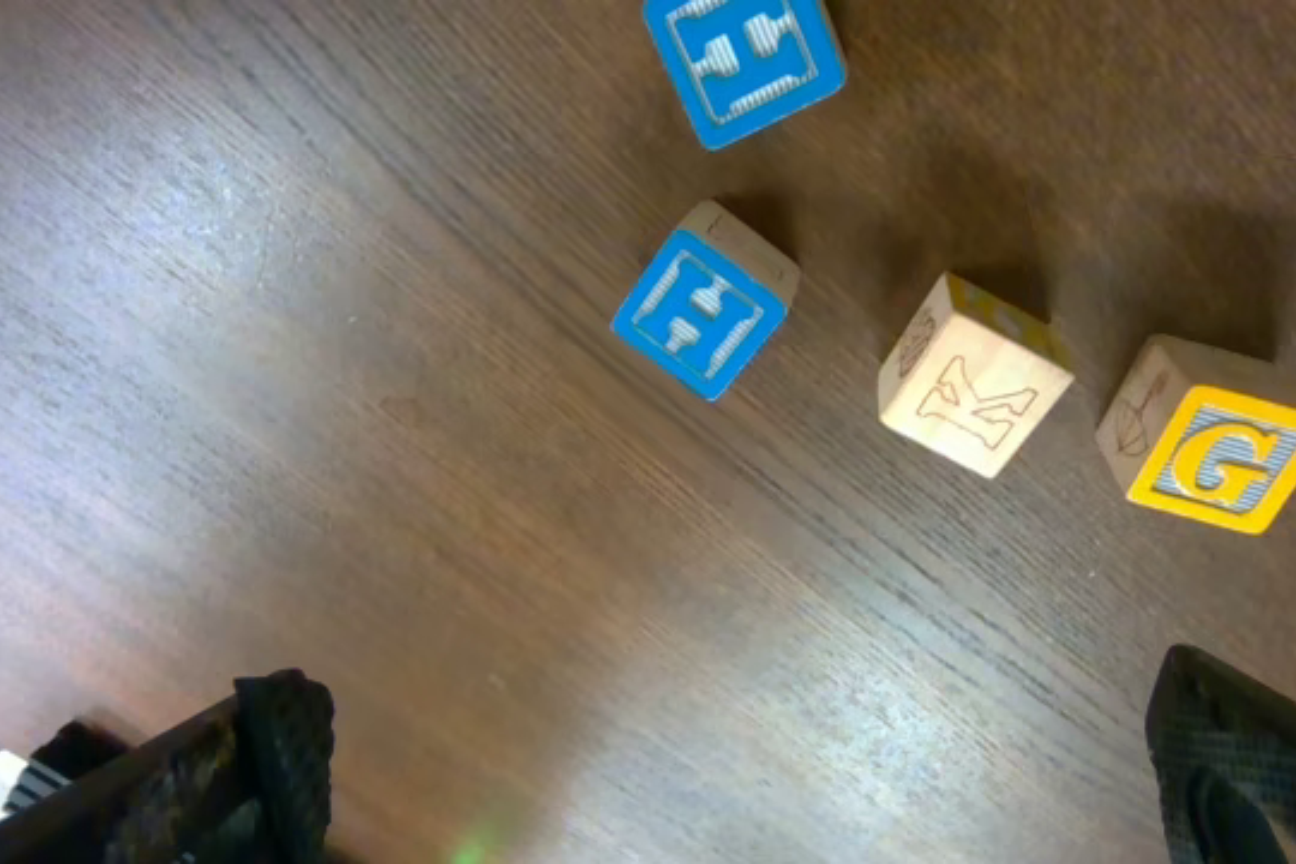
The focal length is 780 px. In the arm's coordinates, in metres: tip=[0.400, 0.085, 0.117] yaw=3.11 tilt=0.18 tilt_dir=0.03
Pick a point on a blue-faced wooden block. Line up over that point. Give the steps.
Blue-faced wooden block: at (706, 308)
Going straight down, the gripper lands at: (799, 353)
Offset right in the image ≈ -0.019 m
Offset up in the image ≈ 0.021 m
Image right, in the arm's axes = (cos(yaw), sin(yaw)) = (cos(3.11), sin(3.11)) = (-1.000, 0.032)
Image up, in the arm's axes = (-sin(yaw), cos(yaw)) = (-0.032, -1.000)
Move = offset right · image right + offset up · image up = -0.019 · (-1.000, 0.032) + 0.021 · (-0.032, -1.000) = (0.018, -0.022) m
Target = tip + move = (0.400, 0.085) + (0.018, -0.022) = (0.418, 0.063) m
Distance to move = √(0.018² + (-0.022)²) = 0.028 m
Already lined up (within 0.02 m)? 0.028 ≥ 0.02, so no
